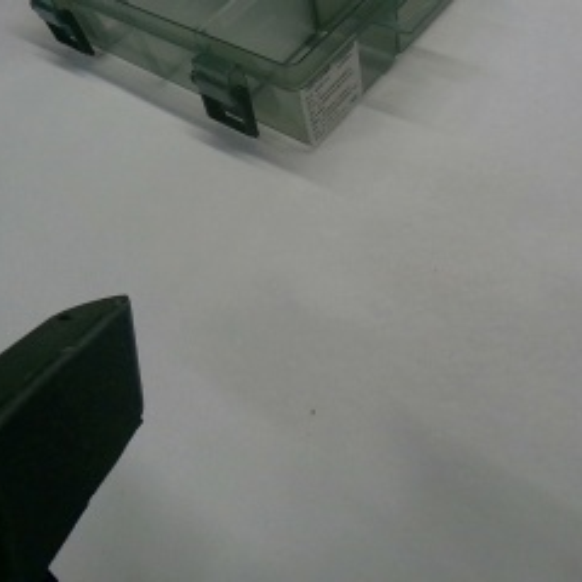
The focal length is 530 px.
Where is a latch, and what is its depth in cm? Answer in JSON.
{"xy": [217, 76], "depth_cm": 20.1}
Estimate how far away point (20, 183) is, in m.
0.236
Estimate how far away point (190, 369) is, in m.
0.180
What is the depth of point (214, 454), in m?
0.165
